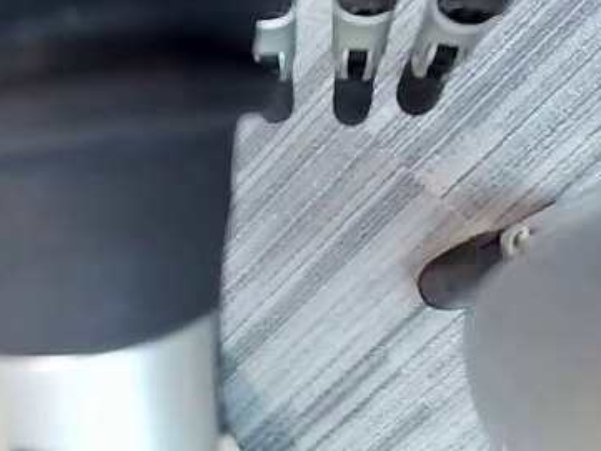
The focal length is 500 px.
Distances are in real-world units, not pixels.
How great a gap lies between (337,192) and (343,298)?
0.439 ft

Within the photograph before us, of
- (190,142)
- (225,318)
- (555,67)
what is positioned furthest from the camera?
(225,318)

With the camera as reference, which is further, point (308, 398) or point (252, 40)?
point (308, 398)

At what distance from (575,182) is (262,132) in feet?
1.241

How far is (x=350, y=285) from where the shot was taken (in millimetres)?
618

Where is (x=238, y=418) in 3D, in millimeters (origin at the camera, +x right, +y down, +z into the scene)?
(-80, 251, 643)

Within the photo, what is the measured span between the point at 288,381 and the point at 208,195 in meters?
0.606

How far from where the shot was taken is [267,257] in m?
0.656

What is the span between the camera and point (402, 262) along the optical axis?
60.2 centimetres

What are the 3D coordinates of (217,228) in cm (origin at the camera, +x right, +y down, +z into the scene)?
(-1.0, 0.0, 6.0)

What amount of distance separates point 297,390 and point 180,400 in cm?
59.4

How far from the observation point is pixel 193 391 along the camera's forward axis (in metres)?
0.060

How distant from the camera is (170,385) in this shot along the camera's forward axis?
0.186 ft

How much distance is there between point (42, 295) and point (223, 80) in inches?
1.13

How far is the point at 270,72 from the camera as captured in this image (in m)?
0.061

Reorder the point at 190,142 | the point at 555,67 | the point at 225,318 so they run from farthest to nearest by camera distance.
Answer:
the point at 225,318
the point at 555,67
the point at 190,142

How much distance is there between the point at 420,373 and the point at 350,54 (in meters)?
0.498

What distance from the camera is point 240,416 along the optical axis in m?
0.643

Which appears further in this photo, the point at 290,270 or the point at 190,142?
the point at 290,270

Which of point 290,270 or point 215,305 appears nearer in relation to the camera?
point 215,305

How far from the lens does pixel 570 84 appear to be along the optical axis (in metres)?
0.570

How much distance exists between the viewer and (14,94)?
0.138ft

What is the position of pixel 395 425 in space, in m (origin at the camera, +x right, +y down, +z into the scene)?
(0.110, 0.232, 0.584)
